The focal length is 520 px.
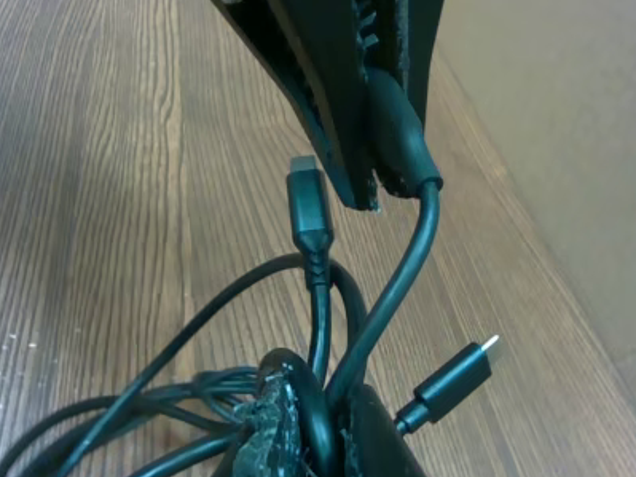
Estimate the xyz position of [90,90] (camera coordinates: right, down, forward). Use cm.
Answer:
(-17.8, -11.6, 40.5)

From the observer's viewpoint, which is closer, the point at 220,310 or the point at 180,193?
the point at 220,310

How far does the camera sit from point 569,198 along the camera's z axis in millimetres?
525

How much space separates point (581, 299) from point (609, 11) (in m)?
0.29

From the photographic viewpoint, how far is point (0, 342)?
0.27 m

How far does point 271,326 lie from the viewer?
34.4 centimetres

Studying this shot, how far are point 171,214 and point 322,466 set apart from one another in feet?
1.00

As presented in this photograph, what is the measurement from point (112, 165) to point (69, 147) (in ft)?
0.10

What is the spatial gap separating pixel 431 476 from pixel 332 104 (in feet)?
0.94

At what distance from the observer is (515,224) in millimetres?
538

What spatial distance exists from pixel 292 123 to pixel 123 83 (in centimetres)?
15.0

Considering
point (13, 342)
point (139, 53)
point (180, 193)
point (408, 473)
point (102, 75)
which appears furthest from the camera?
point (139, 53)

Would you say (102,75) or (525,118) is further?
(525,118)

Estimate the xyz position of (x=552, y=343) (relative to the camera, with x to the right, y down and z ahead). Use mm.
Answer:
(204, 91, 446)

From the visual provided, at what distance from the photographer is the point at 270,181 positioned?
1.399 feet

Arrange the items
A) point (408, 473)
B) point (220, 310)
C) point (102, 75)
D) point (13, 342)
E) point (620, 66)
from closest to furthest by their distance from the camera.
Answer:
point (408, 473), point (13, 342), point (220, 310), point (102, 75), point (620, 66)

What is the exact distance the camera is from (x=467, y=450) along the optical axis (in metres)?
0.35

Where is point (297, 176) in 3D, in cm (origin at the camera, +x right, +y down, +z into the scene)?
(-0.5, -1.6, 13.1)

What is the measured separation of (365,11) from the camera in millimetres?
107

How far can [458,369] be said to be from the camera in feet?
0.45

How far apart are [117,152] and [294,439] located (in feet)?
1.15

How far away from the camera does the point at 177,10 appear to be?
52.5cm
